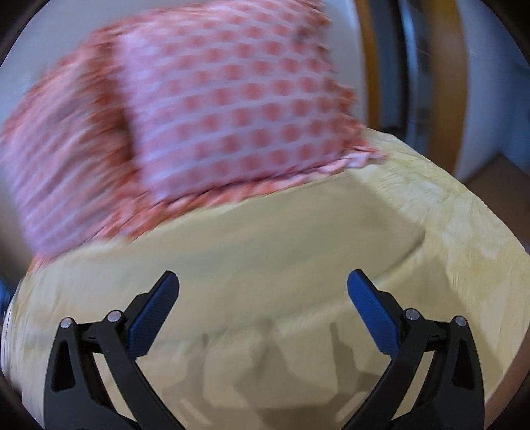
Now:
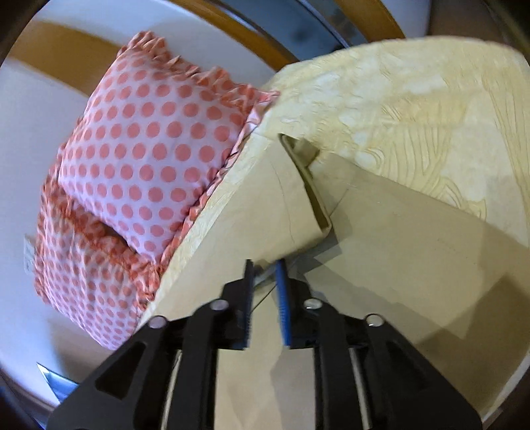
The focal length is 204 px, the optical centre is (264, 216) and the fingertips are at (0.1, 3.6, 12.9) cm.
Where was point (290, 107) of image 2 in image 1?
[396, 182]
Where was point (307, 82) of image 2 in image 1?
[415, 174]
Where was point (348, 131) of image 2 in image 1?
[444, 248]
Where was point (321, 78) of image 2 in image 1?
[429, 183]
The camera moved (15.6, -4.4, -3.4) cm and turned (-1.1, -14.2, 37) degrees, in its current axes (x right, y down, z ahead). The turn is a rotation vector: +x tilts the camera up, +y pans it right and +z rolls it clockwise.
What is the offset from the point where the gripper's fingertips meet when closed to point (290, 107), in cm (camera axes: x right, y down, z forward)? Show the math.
Match in image 1: (396, 182)
Lens distortion: too large to triangulate
Depth by eye: about 24.9 cm
Right of the camera: about 3.5 cm
Down from the camera: about -14.9 cm
From the fingertips = (right, down, depth) - fingertips = (3.5, -14.9, 24.9) - (0.1, 3.6, 12.9) = (3.4, -18.5, 12.0) cm
Between the fingers? no
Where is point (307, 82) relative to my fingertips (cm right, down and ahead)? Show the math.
Match in image 1: (415, 174)
Lens distortion: too large to triangulate
Depth by eye: about 24.4 cm
Right of the camera: about 6.2 cm
Down from the camera: about -19.4 cm
From the fingertips = (right, down, depth) - fingertips = (6.2, -19.4, 24.4) - (0.1, 3.6, 12.9) = (6.1, -23.0, 11.5) cm
Between the fingers? no
